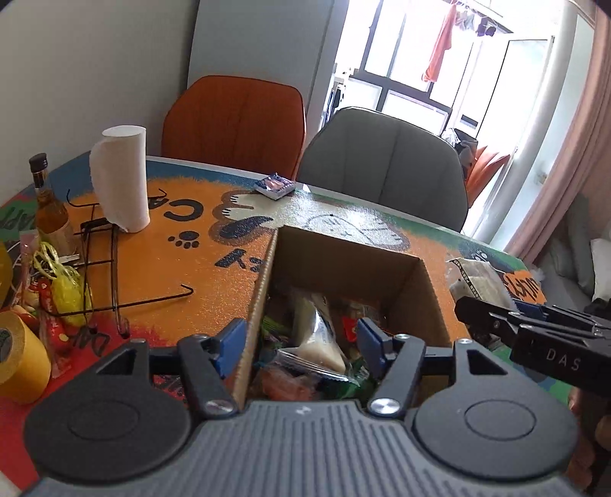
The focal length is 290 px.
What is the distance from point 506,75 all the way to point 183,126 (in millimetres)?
2538

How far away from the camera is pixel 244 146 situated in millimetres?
859

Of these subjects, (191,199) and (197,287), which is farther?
(191,199)

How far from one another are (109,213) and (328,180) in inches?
20.71

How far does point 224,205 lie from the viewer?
462mm

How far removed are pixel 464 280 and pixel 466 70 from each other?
3420 millimetres

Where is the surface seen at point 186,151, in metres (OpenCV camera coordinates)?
(-0.379, -0.346, 0.833)

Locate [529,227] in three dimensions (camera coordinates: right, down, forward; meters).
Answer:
(1.583, -0.205, 1.514)

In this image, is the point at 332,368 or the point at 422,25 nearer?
the point at 332,368

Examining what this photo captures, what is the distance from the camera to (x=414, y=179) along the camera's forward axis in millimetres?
730

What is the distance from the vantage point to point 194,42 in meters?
0.763

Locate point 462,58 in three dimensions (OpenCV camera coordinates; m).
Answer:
(1.792, -2.222, 2.225)

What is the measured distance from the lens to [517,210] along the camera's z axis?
160.5 cm

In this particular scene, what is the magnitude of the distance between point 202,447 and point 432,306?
0.238 meters

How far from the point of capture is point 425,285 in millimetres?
261

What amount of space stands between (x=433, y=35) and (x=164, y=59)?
2940 millimetres

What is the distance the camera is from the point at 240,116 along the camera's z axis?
32.49 inches

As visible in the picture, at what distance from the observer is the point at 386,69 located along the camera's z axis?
254.0cm

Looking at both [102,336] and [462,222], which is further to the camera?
[462,222]

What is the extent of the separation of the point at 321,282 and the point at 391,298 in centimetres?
8.5

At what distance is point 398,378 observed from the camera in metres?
0.073

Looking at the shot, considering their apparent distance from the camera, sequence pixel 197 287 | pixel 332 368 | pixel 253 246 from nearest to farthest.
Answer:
pixel 332 368, pixel 197 287, pixel 253 246

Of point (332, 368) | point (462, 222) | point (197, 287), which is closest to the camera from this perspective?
point (332, 368)
